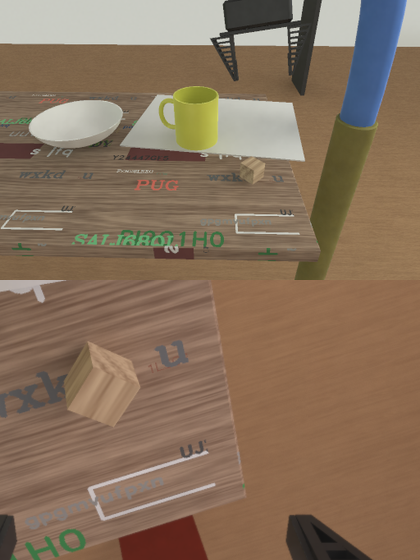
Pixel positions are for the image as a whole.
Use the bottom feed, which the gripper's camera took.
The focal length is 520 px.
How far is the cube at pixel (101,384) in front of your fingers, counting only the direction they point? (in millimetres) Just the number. 142
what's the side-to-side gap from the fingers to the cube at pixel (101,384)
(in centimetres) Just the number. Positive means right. -2.8
